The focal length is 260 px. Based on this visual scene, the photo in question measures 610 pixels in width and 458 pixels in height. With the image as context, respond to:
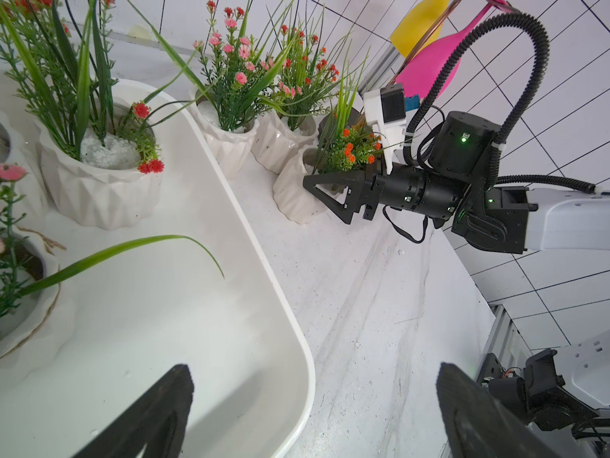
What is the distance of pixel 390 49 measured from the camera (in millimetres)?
726

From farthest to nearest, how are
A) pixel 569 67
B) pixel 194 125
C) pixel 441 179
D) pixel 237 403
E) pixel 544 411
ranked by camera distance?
pixel 569 67 > pixel 544 411 > pixel 441 179 > pixel 194 125 > pixel 237 403

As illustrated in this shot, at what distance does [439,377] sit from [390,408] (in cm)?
32.3

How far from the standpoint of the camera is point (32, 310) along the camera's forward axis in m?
0.152

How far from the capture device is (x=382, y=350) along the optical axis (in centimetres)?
38.7

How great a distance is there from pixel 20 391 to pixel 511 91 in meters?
0.885

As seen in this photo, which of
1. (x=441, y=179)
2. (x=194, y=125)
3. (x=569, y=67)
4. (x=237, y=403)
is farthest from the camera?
(x=569, y=67)

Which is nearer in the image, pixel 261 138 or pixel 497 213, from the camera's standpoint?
pixel 497 213

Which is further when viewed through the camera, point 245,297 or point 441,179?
point 441,179

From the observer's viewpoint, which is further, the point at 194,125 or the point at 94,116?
the point at 194,125

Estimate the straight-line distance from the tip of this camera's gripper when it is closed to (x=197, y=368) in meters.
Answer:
0.196

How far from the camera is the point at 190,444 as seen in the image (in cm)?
21.9

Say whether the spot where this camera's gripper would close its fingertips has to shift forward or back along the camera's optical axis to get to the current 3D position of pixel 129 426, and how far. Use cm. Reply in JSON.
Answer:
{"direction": "back", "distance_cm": 2.9}

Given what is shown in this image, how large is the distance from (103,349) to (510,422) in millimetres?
269

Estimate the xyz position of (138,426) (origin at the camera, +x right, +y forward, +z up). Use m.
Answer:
(-0.044, 0.067, -0.048)

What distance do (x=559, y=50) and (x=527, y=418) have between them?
2.176 feet

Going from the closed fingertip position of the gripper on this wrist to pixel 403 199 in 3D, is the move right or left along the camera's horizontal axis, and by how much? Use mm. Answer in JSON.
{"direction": "right", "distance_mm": 122}

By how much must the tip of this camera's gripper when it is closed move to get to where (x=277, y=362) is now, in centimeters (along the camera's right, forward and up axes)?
(-2.9, 16.8, -7.7)

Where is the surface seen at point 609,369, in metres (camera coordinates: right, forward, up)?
(0.403, 0.332, -0.174)

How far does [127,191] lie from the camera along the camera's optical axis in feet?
0.730

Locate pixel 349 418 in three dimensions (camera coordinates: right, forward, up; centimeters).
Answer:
(5.4, 31.1, -21.5)

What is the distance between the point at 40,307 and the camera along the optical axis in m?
0.153

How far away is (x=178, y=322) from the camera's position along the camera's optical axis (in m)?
0.251

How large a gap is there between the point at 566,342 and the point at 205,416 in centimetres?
81.7

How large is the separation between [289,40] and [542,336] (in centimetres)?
83.8

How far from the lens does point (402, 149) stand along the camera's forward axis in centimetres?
30.2

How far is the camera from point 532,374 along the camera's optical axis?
41.1 centimetres
